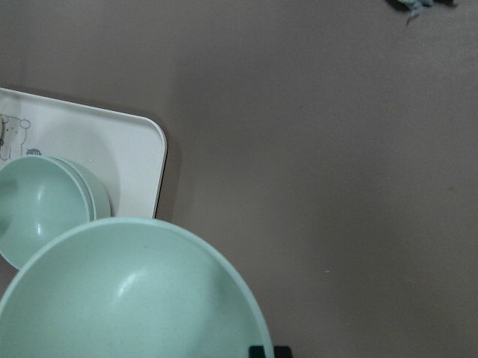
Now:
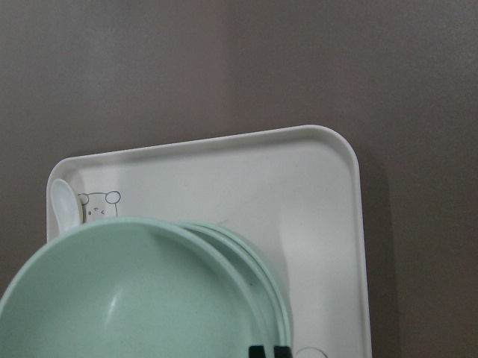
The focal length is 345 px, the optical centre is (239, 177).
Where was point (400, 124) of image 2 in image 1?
[193, 131]
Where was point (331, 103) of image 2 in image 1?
[164, 106]
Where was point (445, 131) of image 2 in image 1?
[212, 142]
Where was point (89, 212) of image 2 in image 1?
[6, 129]
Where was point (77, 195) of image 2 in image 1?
[0, 115]
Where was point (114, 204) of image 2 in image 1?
[25, 129]
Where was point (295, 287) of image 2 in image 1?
[120, 208]
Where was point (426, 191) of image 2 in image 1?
[195, 172]
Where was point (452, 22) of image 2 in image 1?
[232, 81]
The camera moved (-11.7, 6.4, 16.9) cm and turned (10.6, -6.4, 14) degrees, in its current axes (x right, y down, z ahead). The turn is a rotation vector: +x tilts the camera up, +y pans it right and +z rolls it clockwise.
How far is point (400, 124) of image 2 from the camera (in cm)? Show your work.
In image 1: (193, 131)
Lens distortion: small
Without the rotation = (193, 131) rotated by (-10.6, 6.4, -14) degrees = (230, 202)
Parallax in x = 230 - 400 = -170 px
Pixels from centre = 230 - 239 = -9 px
Depth = (focal length * move right - pixels from centre * move ahead) / parallax = (345 * (-11.7) - (-9) * 16.9) / (-170) = (-4036.5 - (-152.1)) / (-170) = -3884.4 / (-170) = 22.8 cm
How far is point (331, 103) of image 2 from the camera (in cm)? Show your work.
In image 1: (164, 106)
Lens distortion: small
Without the rotation = (164, 106) rotated by (-10.6, 6.4, -14) degrees = (197, 186)
Parallax in x = 197 - 331 = -134 px
Pixels from centre = 197 - 239 = -42 px
Depth = (focal length * move right - pixels from centre * move ahead) / parallax = (345 * (-11.7) - (-42) * 16.9) / (-134) = (-4036.5 - (-709.8)) / (-134) = -3326.7 / (-134) = 24.8 cm
